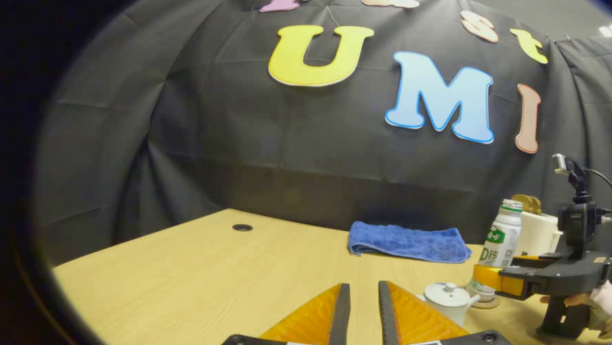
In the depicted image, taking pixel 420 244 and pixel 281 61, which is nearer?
pixel 420 244

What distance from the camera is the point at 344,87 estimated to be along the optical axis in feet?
2.12

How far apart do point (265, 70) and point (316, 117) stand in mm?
275

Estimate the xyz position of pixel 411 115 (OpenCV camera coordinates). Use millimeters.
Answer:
(315, -207, 597)

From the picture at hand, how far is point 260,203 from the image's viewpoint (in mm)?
717

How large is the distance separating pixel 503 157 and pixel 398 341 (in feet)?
2.53

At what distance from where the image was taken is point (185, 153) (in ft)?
2.34

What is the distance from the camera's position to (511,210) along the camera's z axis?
0.21 metres

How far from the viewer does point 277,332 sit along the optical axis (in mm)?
76

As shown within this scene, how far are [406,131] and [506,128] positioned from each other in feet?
1.28

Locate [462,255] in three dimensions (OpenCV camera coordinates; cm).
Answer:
(39.4, 24.6, 42.1)

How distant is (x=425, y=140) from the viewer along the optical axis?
1.914ft

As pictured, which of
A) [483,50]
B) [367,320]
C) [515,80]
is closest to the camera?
[367,320]

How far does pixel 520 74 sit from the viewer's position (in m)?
0.49

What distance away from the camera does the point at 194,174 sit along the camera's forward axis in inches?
28.72

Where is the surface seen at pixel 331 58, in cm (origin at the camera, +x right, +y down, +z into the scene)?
(6.0, -43.8, 65.1)

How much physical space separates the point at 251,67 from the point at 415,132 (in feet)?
2.00

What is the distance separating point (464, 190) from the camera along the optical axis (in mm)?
549

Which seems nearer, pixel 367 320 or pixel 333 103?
pixel 367 320

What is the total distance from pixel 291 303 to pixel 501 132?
2.674 feet

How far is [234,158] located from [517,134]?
989 mm

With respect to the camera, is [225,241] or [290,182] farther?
[290,182]

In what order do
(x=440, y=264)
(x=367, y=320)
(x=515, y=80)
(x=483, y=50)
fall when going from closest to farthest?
(x=367, y=320) < (x=440, y=264) < (x=515, y=80) < (x=483, y=50)
